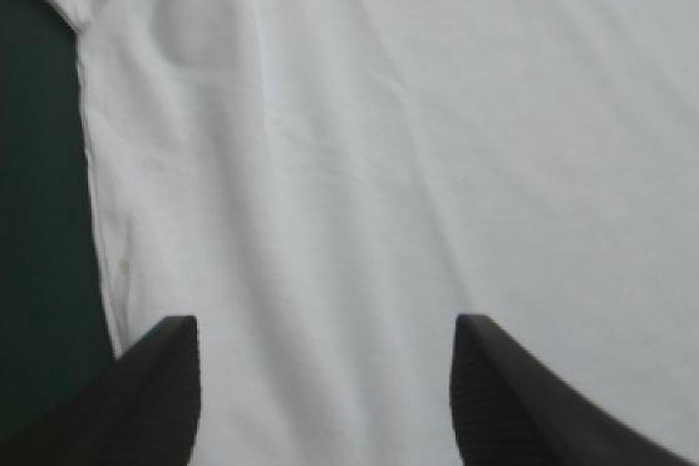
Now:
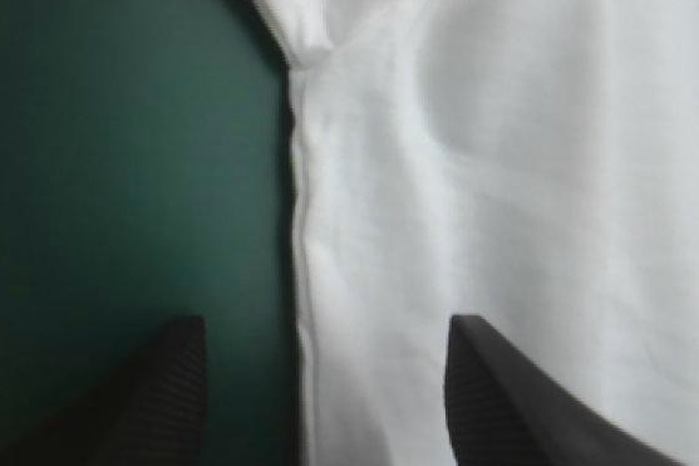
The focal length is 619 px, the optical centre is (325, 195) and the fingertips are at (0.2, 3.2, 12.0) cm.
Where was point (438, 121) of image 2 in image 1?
[163, 50]
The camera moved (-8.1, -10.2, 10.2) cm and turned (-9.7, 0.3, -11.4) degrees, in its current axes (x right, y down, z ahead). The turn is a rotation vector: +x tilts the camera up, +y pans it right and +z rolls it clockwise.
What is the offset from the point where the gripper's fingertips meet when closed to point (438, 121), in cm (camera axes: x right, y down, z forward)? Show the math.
Same point in image 1: (163, 50)
Lens distortion: small
With the camera's turn undone = (163, 50) rotated by (9.7, -0.3, 11.4) degrees = (194, -98)
Shift in x = 194 - 438 = -244 px
Pixels from centre = 194 - 325 = -131 px
Depth = (focal length · move right - pixels from centre · move ahead) / shift = (619 · (-8.1) - (-131) · 10.2) / (-244) = (-5013.9 - (-1336.2)) / (-244) = -3677.7 / (-244) = 15.1 cm
Right of the camera = (x - centre x) · depth / focal length = (438 - 325) · 15.1 / 619 = 2.8 cm
Down from the camera = (y - centre y) · depth / focal length = (121 - 195) · 15.1 / 619 = -1.8 cm
Offset = (right, down, depth) - fingertips = (2.8, -1.8, 15.1) - (0.2, 3.2, 12.0) = (2.6, -5.0, 3.1) cm
Between the fingers? no
